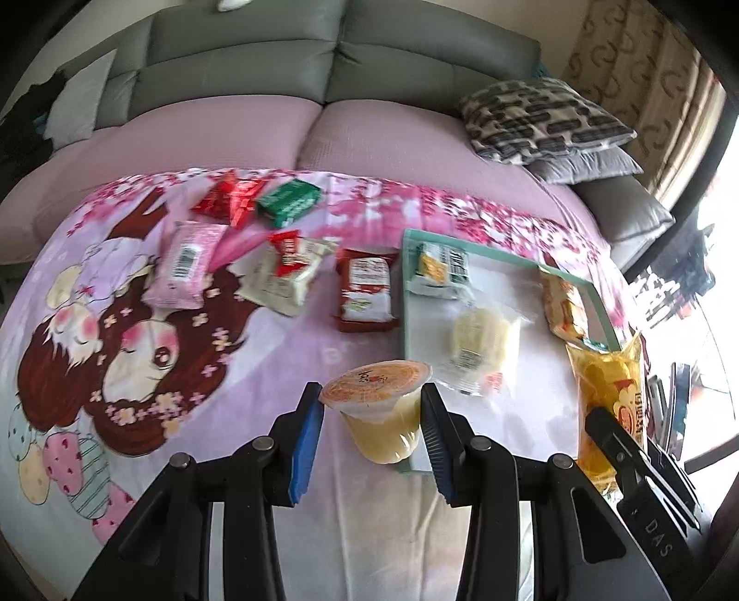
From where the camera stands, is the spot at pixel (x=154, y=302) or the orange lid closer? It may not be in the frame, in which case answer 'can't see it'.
the orange lid
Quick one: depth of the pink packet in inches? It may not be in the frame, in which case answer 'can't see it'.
8.1 inches
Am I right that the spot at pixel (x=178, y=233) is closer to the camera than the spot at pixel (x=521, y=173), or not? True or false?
true
